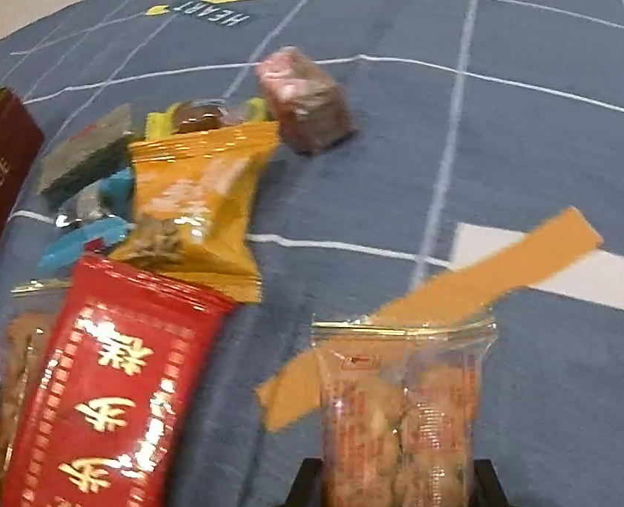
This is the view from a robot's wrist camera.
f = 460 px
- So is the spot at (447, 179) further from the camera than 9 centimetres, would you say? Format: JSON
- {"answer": true}
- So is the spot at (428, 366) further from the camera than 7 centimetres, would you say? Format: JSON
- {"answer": true}
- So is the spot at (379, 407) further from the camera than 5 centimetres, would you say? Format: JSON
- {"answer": true}
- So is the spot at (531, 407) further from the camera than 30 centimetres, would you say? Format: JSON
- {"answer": false}
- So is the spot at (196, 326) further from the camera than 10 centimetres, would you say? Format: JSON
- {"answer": true}
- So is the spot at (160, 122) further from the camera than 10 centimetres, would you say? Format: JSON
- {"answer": true}
